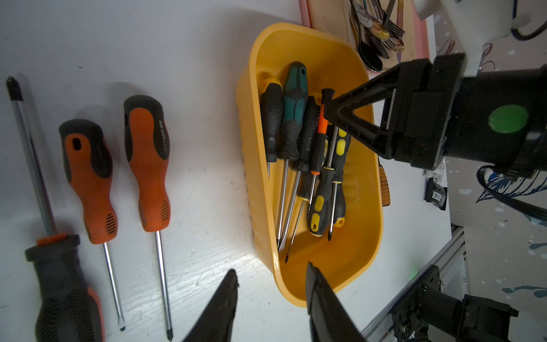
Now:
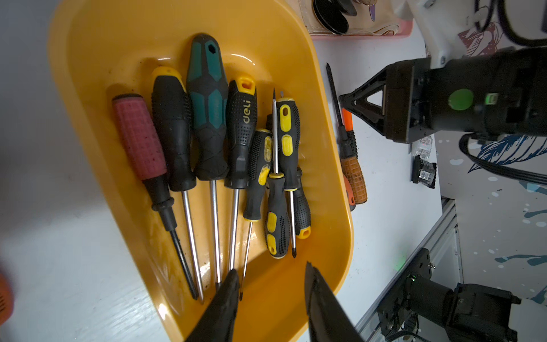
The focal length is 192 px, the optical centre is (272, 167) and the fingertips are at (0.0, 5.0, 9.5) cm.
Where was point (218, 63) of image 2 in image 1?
[306, 82]
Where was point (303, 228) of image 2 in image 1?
[339, 217]
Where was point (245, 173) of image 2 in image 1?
[308, 161]
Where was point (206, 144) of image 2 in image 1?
[288, 134]
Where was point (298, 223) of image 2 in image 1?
[336, 212]
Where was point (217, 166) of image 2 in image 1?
[294, 150]
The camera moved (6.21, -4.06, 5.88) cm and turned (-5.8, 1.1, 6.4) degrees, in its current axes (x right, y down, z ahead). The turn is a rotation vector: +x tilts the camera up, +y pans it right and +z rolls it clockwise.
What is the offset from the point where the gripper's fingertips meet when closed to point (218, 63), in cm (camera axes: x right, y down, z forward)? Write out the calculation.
Match in image 1: (306, 82)
Lens distortion: small
Without the rotation = (306, 82) rotated by (5.8, -1.1, -6.4) degrees = (293, 55)
Shift in x = 293 - 218 = 75 px
Pixels from centre = 293 - 272 = 21 px
Depth = (focal length * move right - pixels from centre * move ahead) / shift = (192 * 6.21 - 21 * 5.88) / 75 = (1192.32 - 123.48) / 75 = 1068.84 / 75 = 14.3 cm
Right of the camera ~ -4.0 cm
Down from the camera ~ -7.3 cm
From the fingertips = (right, down, depth) - fingertips = (-4.0, -7.3, 14.3) - (0.0, 5.0, 9.5) = (-4.0, -12.3, 4.8) cm
Would closing now pinch that exact spot? no
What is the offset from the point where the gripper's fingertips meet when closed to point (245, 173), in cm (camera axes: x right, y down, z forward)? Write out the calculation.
Match in image 1: (308, 161)
Lens distortion: small
Without the rotation = (308, 161) rotated by (5.8, -1.1, -6.4) degrees = (303, 138)
Shift in x = 303 - 245 = 58 px
Pixels from centre = 303 - 272 = 31 px
Depth = (focal length * move right - pixels from centre * move ahead) / shift = (192 * 6.21 - 31 * 5.88) / 58 = (1192.32 - 182.28) / 58 = 1010.04 / 58 = 17.4 cm
Right of the camera = (x - centre x) * depth / focal length = (245 - 272) * 17.4 / 192 = -2.4 cm
Down from the camera = (y - centre y) * depth / focal length = (173 - 167) * 17.4 / 192 = 0.5 cm
From the fingertips = (right, down, depth) - fingertips = (-2.4, 0.5, 17.4) - (0.0, 5.0, 9.5) = (-2.4, -4.5, 7.9) cm
Would closing now pinch that exact spot? no
